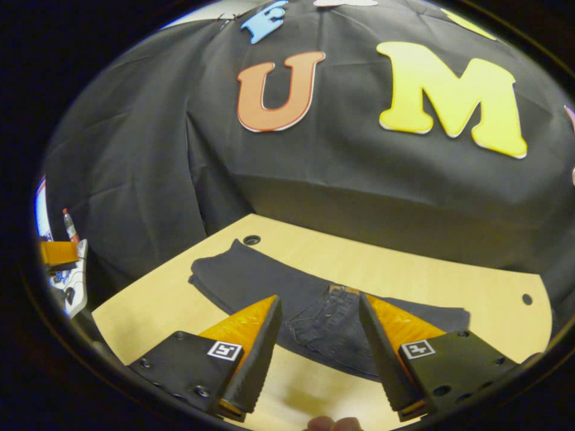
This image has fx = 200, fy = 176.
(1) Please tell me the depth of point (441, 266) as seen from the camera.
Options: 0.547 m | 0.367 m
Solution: 0.367 m
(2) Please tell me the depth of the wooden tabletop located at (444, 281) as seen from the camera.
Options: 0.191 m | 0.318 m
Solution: 0.318 m
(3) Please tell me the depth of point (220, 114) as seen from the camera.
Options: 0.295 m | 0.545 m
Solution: 0.545 m
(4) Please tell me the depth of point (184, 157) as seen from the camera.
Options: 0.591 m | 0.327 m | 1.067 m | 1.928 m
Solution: 0.591 m
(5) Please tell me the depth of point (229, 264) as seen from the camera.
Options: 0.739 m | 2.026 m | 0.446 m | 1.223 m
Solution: 0.446 m
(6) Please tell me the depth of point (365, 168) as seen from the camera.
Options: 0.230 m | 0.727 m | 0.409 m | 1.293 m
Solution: 0.409 m
